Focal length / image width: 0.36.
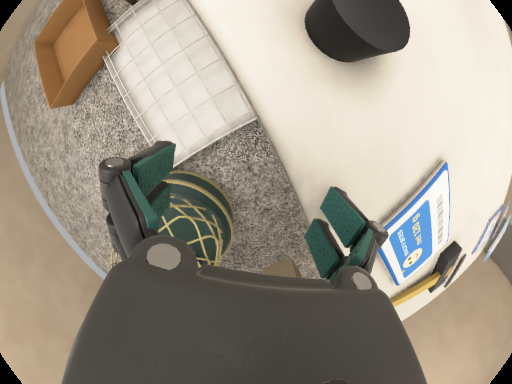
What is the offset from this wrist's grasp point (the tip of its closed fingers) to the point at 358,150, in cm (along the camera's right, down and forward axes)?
(9.6, -4.0, 1.2)

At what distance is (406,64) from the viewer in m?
0.100

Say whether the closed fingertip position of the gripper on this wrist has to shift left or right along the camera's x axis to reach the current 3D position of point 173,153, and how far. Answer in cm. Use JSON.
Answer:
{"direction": "left", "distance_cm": 4.8}

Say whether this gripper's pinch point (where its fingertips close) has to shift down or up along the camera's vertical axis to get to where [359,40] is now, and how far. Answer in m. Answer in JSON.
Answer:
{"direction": "up", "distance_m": 0.086}

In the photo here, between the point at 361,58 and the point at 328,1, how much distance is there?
50 mm

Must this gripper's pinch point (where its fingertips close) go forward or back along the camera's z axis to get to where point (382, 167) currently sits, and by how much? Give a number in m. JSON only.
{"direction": "forward", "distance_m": 0.020}

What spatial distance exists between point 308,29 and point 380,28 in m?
0.056

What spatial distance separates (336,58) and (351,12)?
0.173 feet

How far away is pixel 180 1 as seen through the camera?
46.7cm

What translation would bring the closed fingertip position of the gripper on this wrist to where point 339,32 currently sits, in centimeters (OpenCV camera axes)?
(5.3, -9.4, -6.1)

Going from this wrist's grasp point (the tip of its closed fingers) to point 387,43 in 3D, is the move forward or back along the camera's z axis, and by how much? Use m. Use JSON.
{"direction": "back", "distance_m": 0.071}

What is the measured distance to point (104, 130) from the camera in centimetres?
74.5

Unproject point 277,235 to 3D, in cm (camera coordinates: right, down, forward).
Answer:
(13.5, 27.2, 111.4)

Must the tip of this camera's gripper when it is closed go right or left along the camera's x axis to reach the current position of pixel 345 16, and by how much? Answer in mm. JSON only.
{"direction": "right", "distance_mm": 52}

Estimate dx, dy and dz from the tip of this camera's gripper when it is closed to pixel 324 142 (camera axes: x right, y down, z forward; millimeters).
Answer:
(61, -43, 9)

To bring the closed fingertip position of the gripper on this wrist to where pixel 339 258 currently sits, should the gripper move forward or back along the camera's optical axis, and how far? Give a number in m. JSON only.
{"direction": "back", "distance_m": 0.021}

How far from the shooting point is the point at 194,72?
663 mm

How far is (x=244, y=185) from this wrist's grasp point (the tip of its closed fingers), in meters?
0.820

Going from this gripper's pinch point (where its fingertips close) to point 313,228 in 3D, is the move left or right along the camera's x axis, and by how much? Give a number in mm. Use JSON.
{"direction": "right", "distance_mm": 51}

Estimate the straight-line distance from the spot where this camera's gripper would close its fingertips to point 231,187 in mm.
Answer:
829
